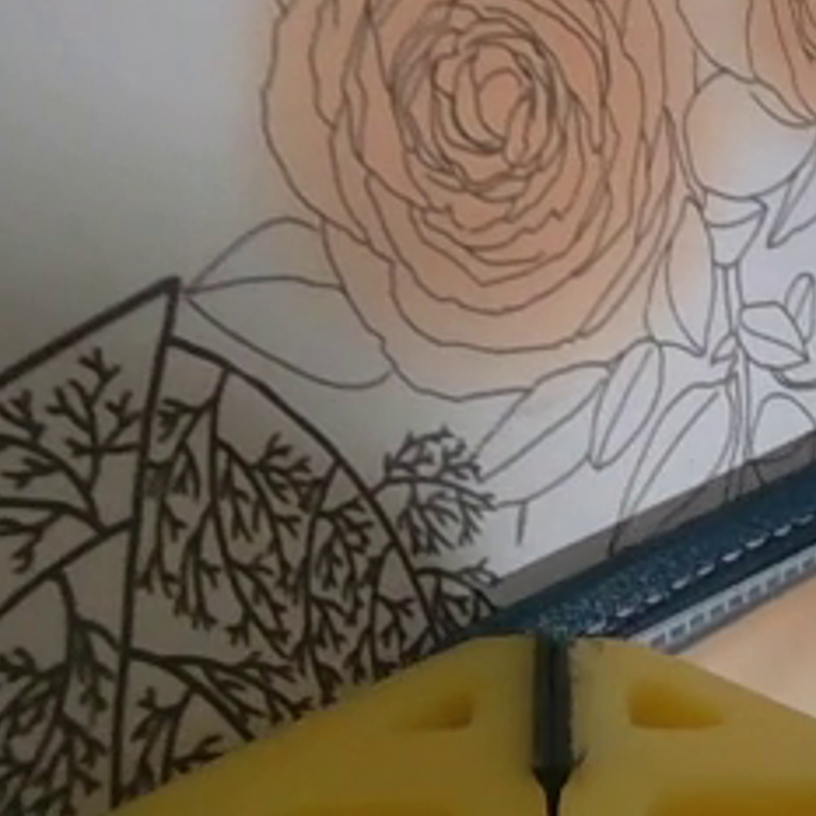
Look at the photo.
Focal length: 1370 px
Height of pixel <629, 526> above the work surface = 0 cm
